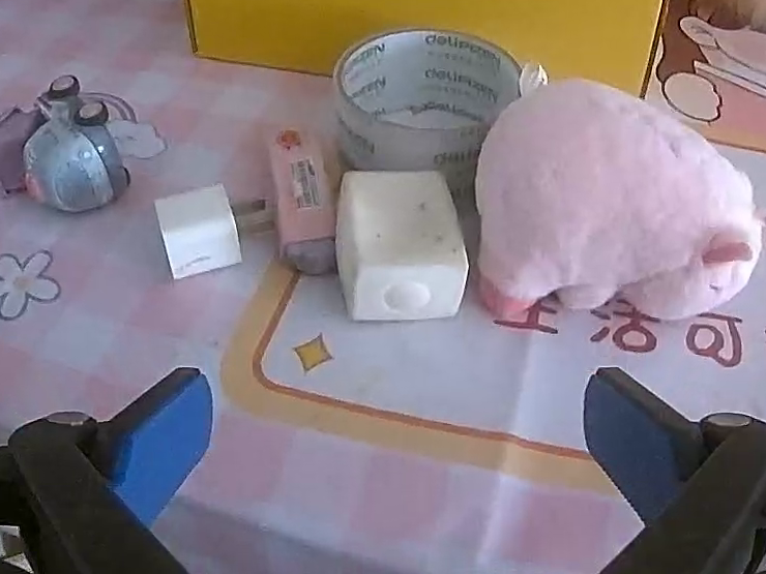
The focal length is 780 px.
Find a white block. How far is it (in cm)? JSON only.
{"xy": [401, 244], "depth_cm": 27.0}
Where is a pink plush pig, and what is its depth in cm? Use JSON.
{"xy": [611, 198], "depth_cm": 24.5}
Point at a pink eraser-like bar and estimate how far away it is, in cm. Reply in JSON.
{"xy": [302, 187], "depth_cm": 30.9}
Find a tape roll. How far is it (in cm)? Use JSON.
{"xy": [426, 99], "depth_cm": 37.3}
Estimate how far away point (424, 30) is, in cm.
34.9
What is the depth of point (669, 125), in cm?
25.7
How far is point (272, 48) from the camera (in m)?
0.393
